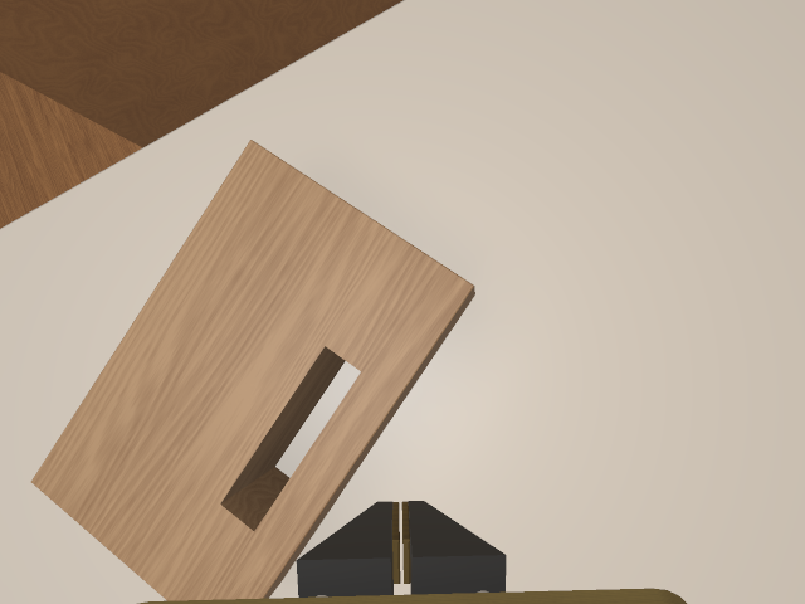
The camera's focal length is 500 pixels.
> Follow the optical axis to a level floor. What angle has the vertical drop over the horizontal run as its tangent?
81 degrees
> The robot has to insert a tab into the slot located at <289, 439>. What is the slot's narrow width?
2.0 centimetres
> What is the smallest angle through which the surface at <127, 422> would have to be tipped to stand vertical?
90 degrees
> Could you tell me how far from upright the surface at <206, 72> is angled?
0 degrees
